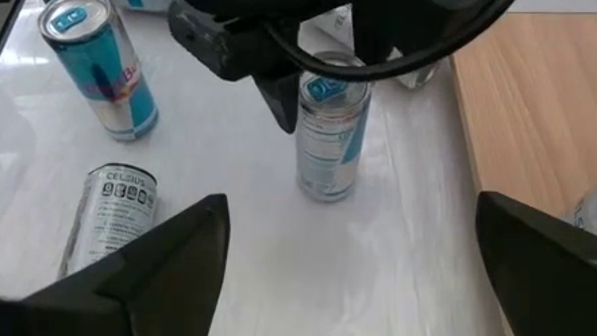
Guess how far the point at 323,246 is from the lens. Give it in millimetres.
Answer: 365
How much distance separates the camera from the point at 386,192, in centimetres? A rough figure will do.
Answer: 39
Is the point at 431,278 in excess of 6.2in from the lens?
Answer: Yes
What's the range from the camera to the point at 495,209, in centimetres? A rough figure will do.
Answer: 10
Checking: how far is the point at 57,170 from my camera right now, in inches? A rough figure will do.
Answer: 16
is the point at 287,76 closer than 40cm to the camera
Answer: Yes
